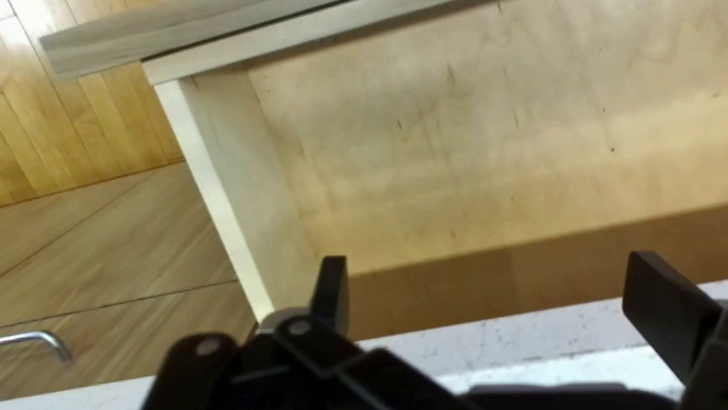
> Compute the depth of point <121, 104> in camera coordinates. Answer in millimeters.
About 1104 mm from the camera.
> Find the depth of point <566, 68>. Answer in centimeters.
The depth is 30.1 cm.
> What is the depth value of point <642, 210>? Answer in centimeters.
The camera is 32.6 cm from point <642, 210>.
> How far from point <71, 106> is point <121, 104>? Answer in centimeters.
About 11.2 cm apart.
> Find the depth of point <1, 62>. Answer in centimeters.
I'd say 112.0 cm.
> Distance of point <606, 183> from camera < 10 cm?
Nope.
